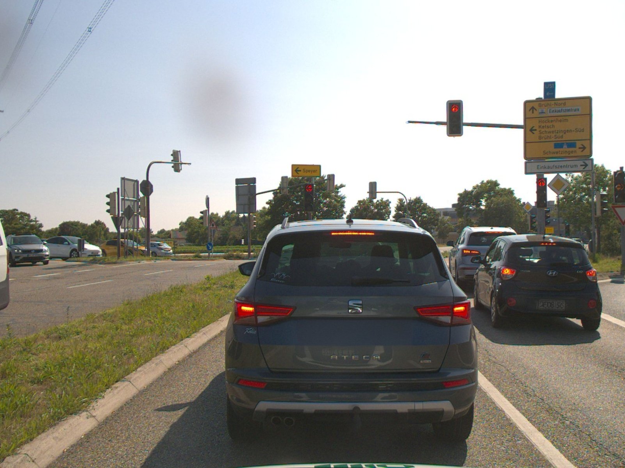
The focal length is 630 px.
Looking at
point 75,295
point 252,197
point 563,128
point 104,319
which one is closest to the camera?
point 104,319

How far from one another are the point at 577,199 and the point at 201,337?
6305 centimetres

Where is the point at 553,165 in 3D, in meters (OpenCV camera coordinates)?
(9.32, -2.51, 24.11)

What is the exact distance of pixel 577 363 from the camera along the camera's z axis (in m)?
7.32

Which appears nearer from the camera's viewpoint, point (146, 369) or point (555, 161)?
point (146, 369)

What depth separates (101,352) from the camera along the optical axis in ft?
23.0

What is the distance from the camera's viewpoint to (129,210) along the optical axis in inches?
1330

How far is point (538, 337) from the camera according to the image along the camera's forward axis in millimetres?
9169

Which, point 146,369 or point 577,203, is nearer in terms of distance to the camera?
point 146,369

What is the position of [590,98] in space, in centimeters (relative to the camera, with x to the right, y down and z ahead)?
(1057, -494, 2367)

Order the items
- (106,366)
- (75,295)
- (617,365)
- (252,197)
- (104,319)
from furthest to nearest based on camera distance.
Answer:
(252,197)
(75,295)
(104,319)
(617,365)
(106,366)

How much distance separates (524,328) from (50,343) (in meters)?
6.92

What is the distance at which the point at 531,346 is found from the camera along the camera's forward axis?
8.57 metres

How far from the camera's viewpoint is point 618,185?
6562 cm

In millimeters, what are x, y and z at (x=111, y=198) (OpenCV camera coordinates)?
(-10340, -1745, 32752)

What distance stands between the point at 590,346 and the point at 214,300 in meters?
6.81

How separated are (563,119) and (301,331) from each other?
74.7ft

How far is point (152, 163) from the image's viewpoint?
3730 cm

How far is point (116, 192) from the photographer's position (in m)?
32.9

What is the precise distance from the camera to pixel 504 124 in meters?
24.8

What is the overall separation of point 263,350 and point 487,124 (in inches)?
895

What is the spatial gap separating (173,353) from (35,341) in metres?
1.73

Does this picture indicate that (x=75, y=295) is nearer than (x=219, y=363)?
No
